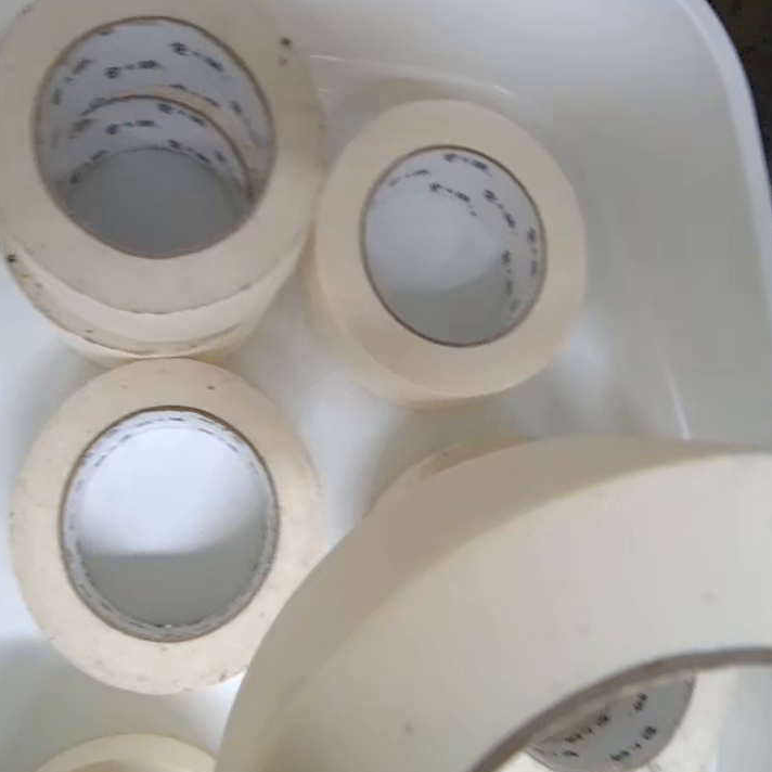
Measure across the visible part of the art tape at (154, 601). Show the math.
Physical span ≈ 11.2 cm
Opposite edges: (68, 658), (253, 389)
Span in the image = √((253 − 68)² + (658 − 389)²) = 326 px
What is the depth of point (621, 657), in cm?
7.2
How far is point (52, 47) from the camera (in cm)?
24.2
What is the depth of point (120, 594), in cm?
29.4
